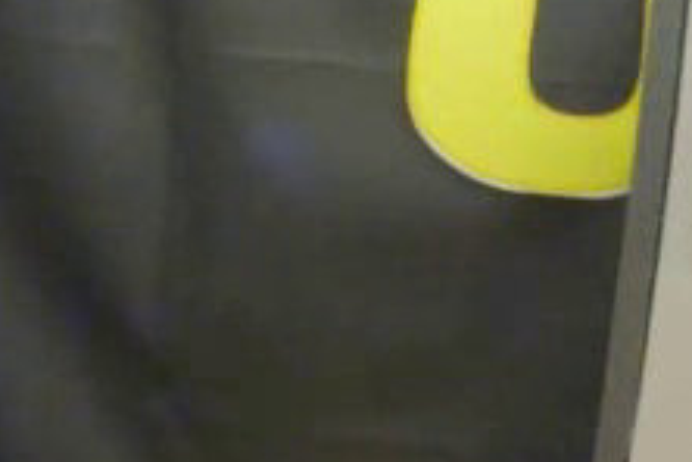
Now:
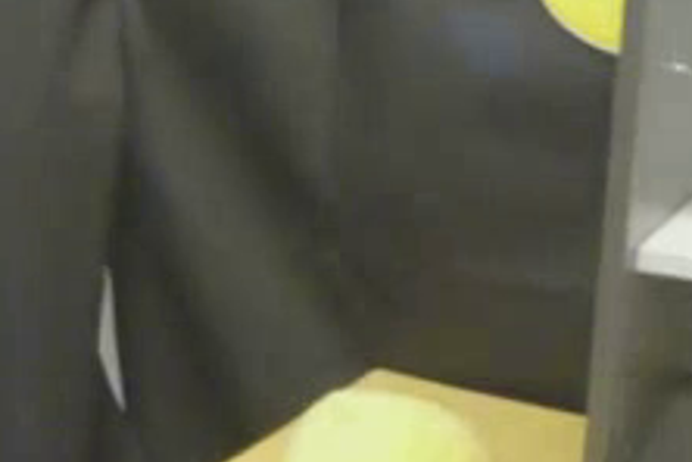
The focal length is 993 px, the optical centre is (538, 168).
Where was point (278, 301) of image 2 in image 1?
[96, 457]
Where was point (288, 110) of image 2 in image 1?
[107, 235]
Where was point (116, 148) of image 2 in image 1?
out of view
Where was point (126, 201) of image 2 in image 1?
out of view
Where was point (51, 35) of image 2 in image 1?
out of view
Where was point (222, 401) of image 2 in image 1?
out of view
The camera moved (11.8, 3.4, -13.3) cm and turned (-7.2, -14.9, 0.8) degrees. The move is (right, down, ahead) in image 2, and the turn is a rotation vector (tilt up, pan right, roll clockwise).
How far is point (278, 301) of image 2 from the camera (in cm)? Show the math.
Same point in image 1: (96, 457)
Lens distortion: too large to triangulate
Depth by eye ≈ 119.2 cm
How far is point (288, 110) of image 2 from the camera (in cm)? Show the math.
Same point in image 1: (107, 235)
Lens distortion: too large to triangulate
Depth by eye ≈ 114.3 cm
